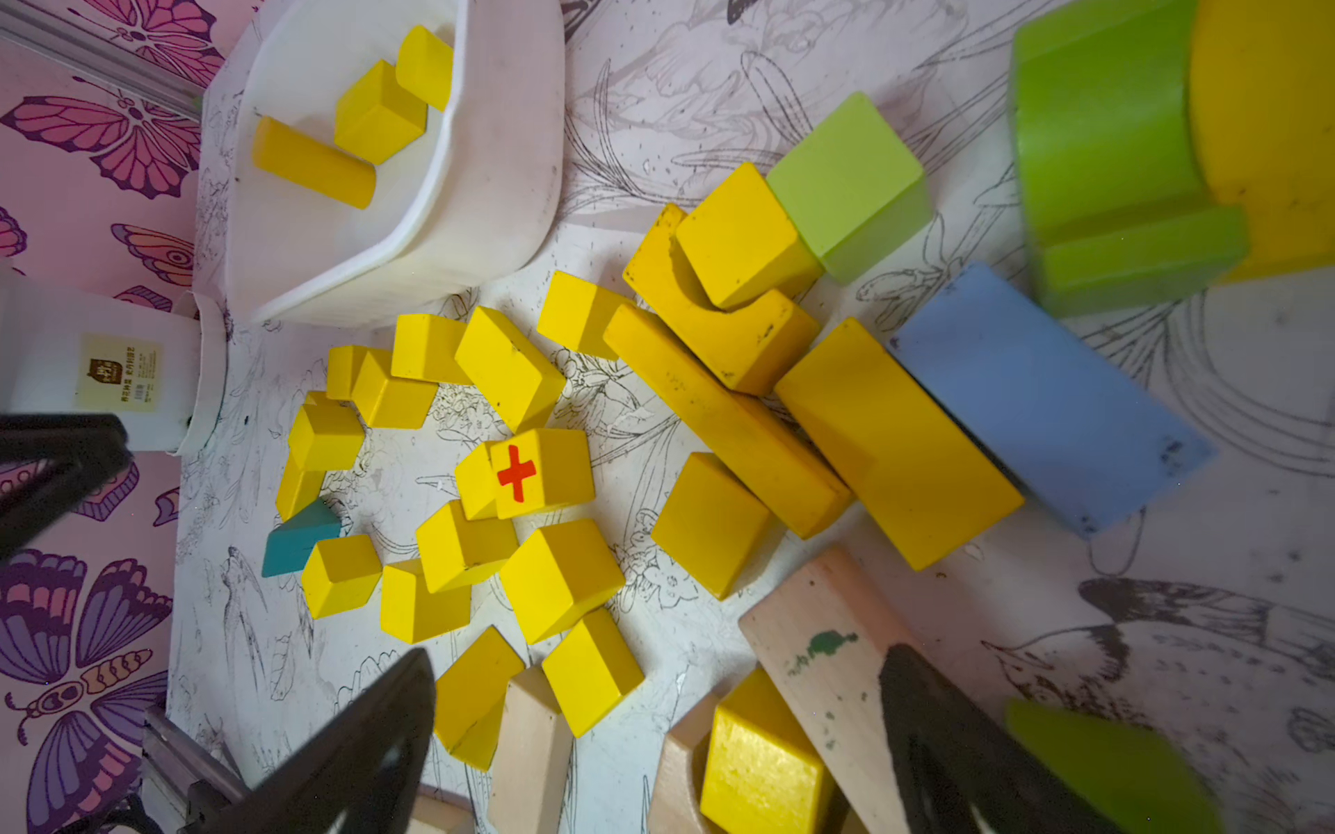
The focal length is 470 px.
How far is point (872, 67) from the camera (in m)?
0.150
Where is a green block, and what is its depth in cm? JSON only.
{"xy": [850, 181], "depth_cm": 12.2}
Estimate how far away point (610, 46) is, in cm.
21.3
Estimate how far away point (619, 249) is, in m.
0.202
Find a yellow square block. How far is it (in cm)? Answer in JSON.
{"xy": [591, 667], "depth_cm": 17.6}
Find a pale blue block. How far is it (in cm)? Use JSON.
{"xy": [1073, 427], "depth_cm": 10.5}
